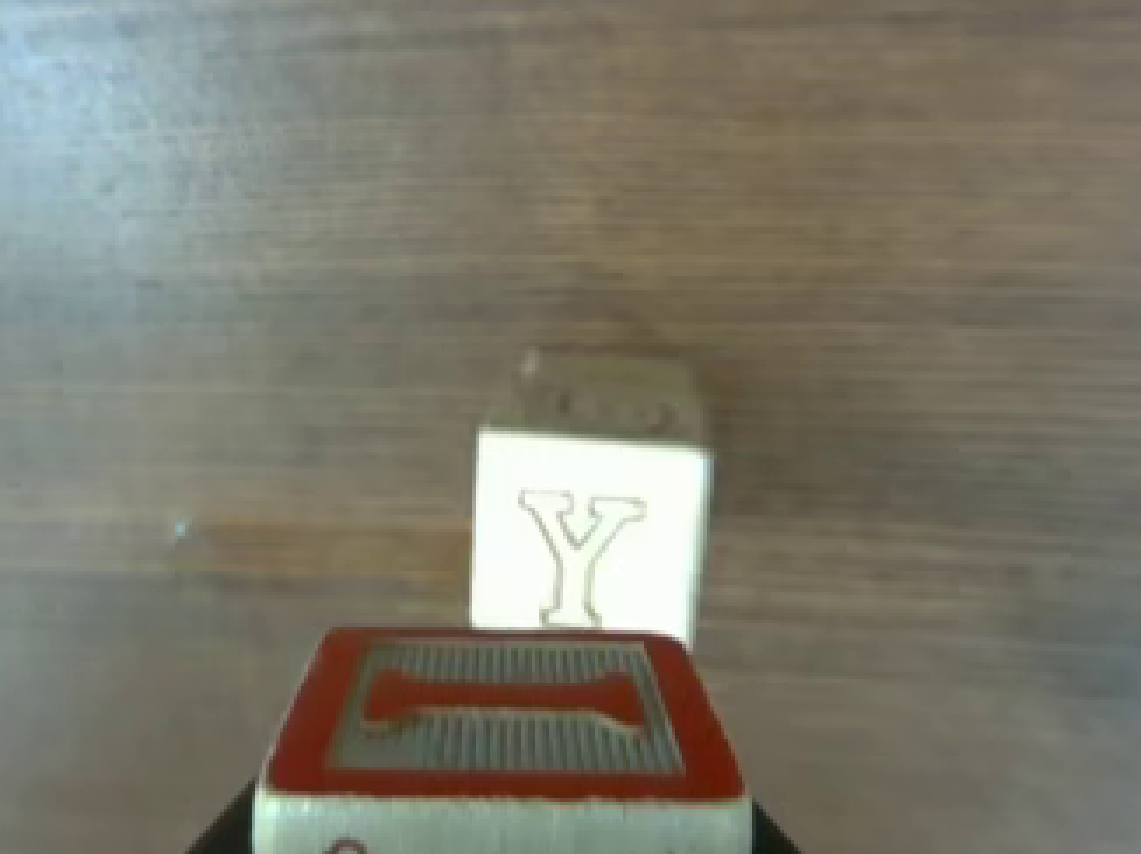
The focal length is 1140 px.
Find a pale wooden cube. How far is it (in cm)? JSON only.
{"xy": [498, 796], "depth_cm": 7.1}
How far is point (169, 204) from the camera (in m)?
0.21
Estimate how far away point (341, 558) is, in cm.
22.9
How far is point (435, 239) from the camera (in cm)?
20.9
